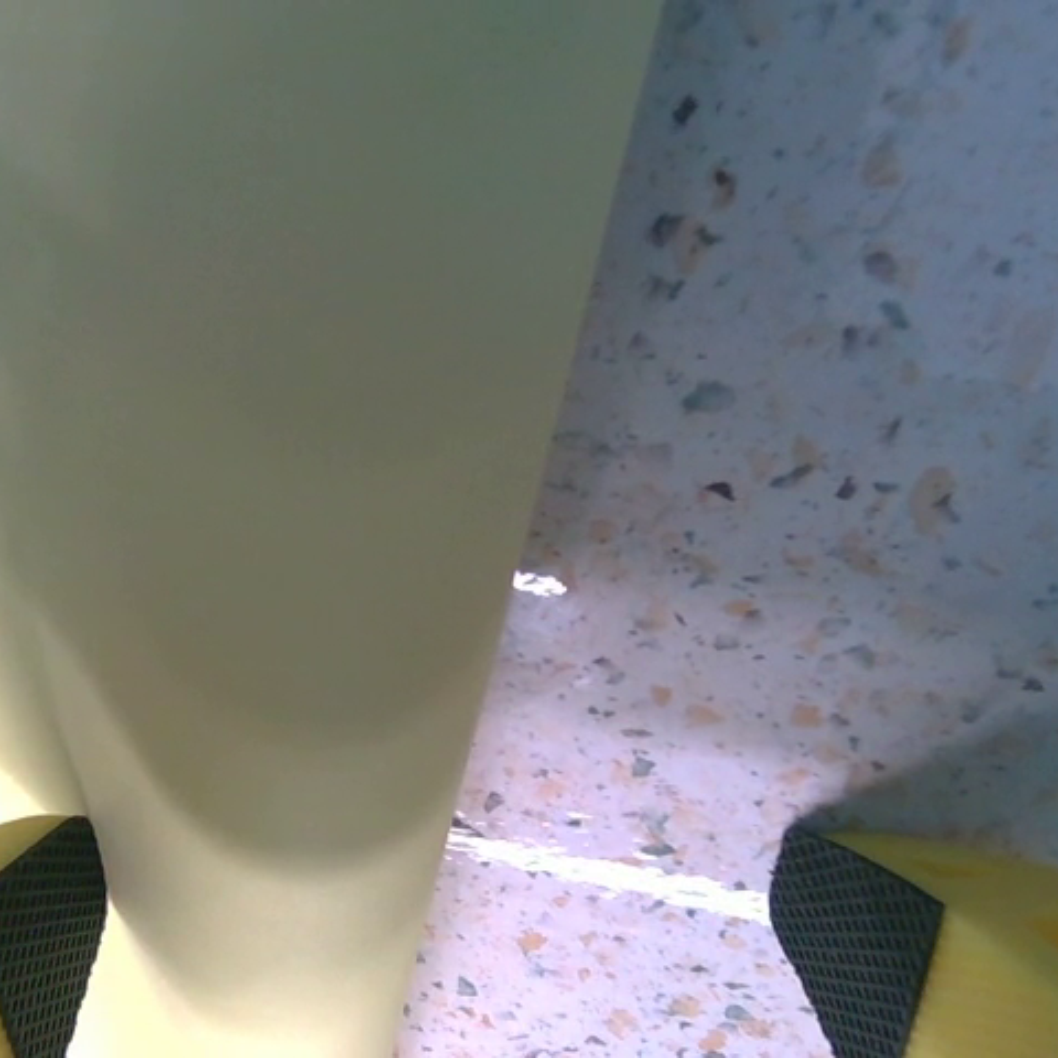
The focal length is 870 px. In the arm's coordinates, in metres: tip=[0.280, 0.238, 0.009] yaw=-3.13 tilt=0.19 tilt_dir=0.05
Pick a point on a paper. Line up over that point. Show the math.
Paper: pixel (170, 444)
Where the gripper would land: (457, 828)
Gap right in the image ~ -0.025 m
Gap up in the image ~ 0.044 m
Image right, in the arm's axes = (cos(yaw), sin(yaw)) = (cos(-3.13), sin(-3.13)) = (-1.000, -0.012)
Image up, in the arm's axes = (-sin(yaw), cos(yaw)) = (0.012, -1.000)
Move = gap right * image right + gap up * image up = -0.025 * (-1.000, -0.012) + 0.044 * (0.012, -1.000) = (0.026, -0.044) m
Goal = tip + move = (0.280, 0.238) + (0.026, -0.044) = (0.306, 0.194) m
Length of the move = sqrt(0.026**2 + (-0.044)**2) = 0.051 m
Lined up already (within 0.02 m)? 0.051 >= 0.02, so no
